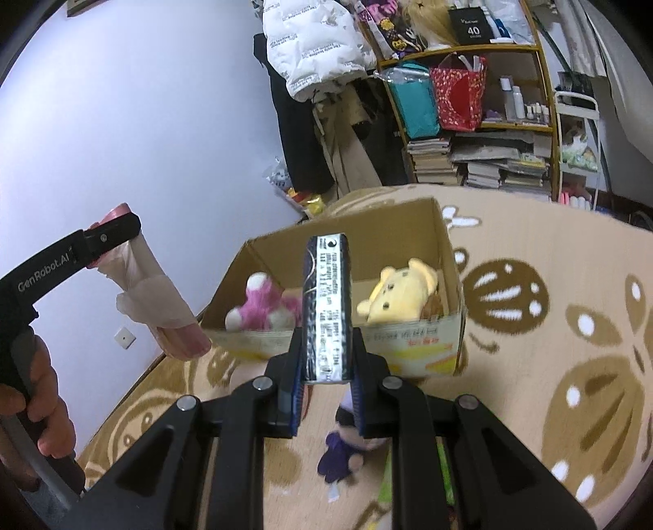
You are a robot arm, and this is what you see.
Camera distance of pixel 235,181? 110.0cm
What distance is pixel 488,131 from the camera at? 74.6cm
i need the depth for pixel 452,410 6.1cm
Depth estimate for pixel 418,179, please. 106.6cm
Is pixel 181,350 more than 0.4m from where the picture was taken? nope
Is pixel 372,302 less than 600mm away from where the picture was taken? yep
